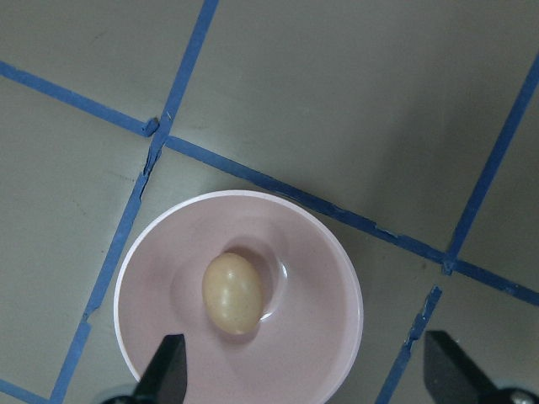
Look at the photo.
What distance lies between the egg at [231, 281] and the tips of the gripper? About 11.7 centimeters
